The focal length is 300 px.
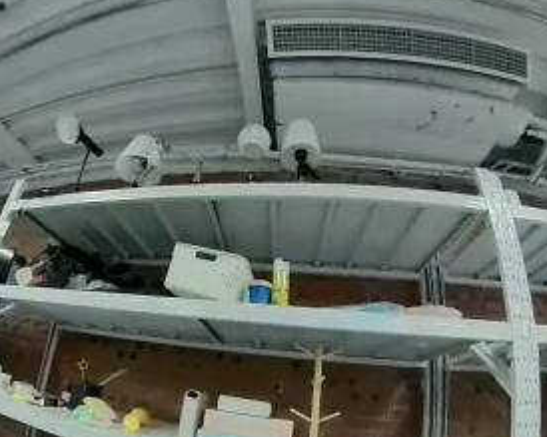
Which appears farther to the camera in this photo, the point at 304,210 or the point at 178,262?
the point at 304,210

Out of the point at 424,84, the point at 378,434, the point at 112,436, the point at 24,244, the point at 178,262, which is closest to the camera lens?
the point at 112,436

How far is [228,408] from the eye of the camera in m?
0.689

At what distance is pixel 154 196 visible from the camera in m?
1.014

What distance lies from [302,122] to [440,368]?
119.0 centimetres

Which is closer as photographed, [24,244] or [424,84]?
[424,84]

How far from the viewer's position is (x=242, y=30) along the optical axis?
1350mm

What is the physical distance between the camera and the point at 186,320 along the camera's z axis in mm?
927

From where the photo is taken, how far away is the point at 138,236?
1326mm

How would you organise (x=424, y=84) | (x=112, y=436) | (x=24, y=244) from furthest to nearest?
(x=24, y=244) → (x=424, y=84) → (x=112, y=436)

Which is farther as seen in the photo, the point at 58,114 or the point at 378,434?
the point at 58,114

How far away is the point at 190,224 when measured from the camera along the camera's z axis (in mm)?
1229

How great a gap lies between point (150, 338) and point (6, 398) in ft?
2.392

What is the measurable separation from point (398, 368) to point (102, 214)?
4.902ft

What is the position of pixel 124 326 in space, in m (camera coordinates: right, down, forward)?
(-0.649, 0.458, 1.147)

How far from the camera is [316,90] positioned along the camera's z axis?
58.03 inches

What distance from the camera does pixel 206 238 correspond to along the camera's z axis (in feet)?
4.332

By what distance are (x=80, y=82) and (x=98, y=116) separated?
0.292 m

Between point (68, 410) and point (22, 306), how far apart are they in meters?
0.523

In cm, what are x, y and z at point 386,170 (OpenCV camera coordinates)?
(64.2, -28.4, 178.1)

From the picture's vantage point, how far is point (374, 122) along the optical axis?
1.604 m

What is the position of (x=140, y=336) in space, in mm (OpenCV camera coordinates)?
(-648, 567, 1299)

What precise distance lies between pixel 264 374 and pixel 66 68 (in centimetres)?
210.7
